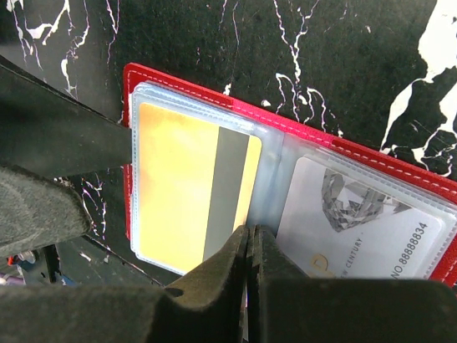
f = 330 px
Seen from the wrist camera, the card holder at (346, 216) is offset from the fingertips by 3.7 cm right.
